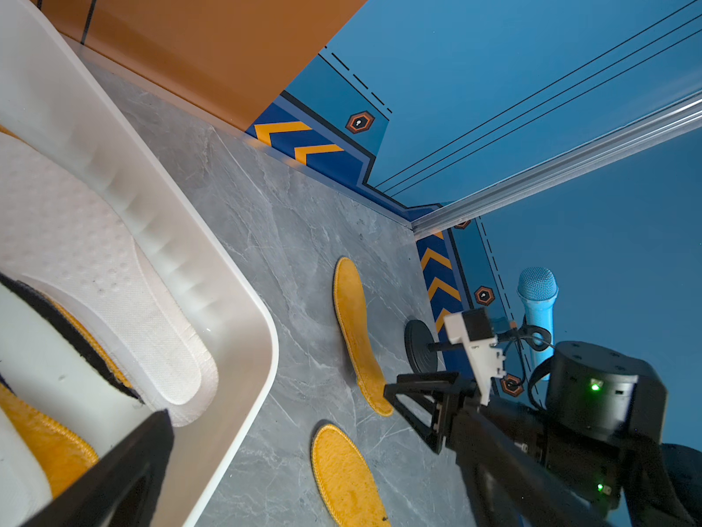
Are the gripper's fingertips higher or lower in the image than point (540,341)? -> lower
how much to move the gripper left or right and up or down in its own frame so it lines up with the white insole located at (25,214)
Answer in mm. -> left: 193 mm; up: 24 mm
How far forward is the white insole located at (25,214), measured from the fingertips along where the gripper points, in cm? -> about 12.5 cm
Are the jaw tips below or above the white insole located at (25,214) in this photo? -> below
